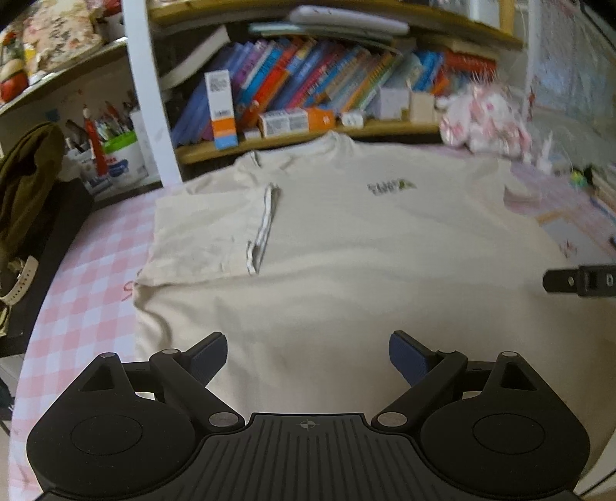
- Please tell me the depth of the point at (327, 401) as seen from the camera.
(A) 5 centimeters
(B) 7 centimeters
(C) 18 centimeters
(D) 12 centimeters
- (C) 18 centimeters
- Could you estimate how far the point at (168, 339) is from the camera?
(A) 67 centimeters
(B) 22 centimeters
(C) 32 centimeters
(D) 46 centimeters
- (B) 22 centimeters
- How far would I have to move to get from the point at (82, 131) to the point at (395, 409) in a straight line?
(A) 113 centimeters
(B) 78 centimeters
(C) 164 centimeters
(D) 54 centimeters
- (B) 78 centimeters
